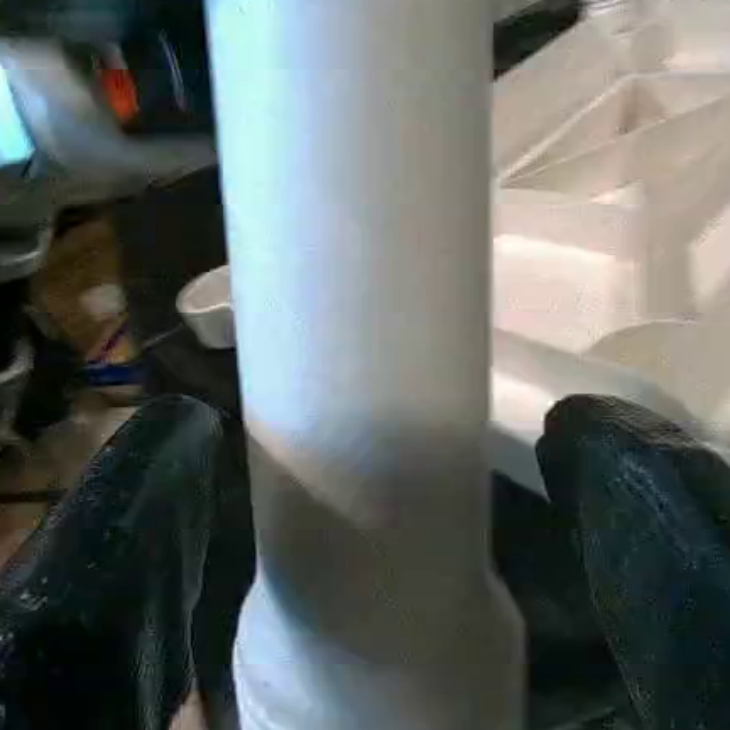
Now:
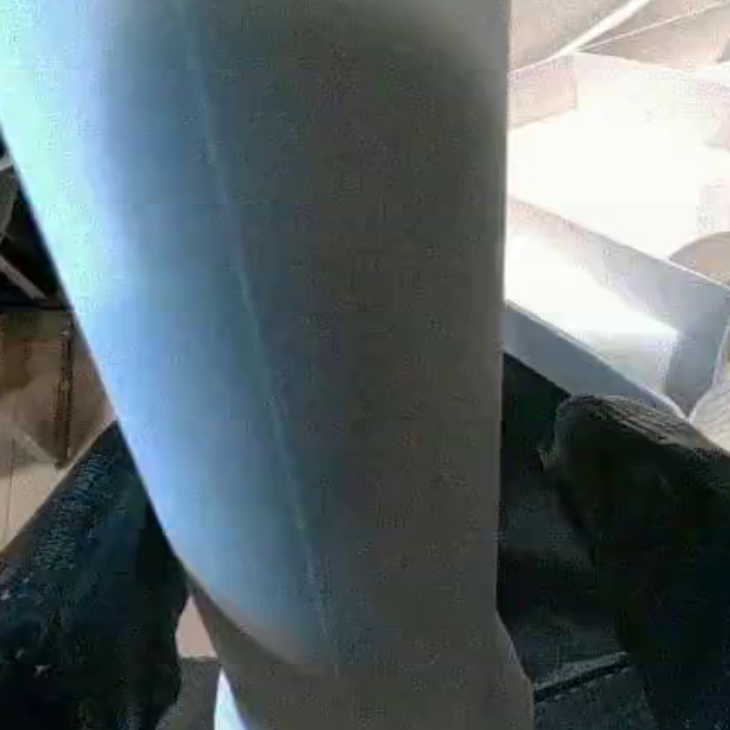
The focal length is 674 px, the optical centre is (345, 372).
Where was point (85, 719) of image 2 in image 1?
on the gripper
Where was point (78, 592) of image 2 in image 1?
on the gripper
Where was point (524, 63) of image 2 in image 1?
hidden
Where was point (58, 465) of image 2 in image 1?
hidden
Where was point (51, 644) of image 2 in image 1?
on the gripper
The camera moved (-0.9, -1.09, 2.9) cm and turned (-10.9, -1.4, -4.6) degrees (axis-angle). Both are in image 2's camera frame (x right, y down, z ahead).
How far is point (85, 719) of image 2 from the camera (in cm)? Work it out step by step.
Match in image 1: it moves with the camera, so can't triangulate
Depth ≈ 6.3 cm
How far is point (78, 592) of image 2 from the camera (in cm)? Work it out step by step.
Match in image 1: it moves with the camera, so can't triangulate
Depth ≈ 6.3 cm
